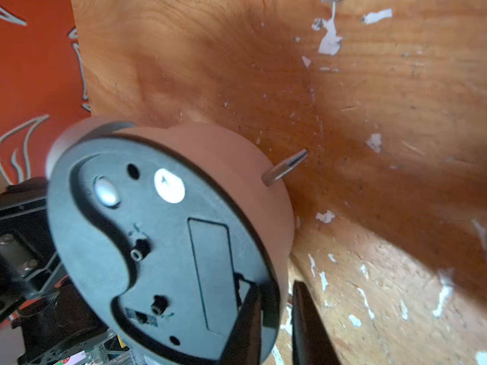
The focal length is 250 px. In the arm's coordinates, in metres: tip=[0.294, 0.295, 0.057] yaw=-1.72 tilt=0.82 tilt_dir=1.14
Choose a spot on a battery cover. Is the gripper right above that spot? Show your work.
Battery cover: at (211, 273)
Going straight down, the gripper lands at: (279, 297)
Offset right in the image ≈ -0.024 m
Offset up in the image ≈ 0.004 m
Image right, in the arm's axes = (cos(yaw), sin(yaw)) = (cos(-1.72), sin(-1.72)) = (-0.149, -0.989)
Image up, in the arm's axes = (-sin(yaw), cos(yaw)) = (0.989, -0.149)
Move = offset right × image right + offset up × image up = -0.024 × (-0.149, -0.989) + 0.004 × (0.989, -0.149) = (0.008, 0.023) m
New position = tip + move = (0.294, 0.295) + (0.008, 0.023) = (0.302, 0.318) m
Length of the move = √(0.008² + 0.023²) = 0.024 m
Lined up (within 0.02 m)? 0.024 ≥ 0.02, so no
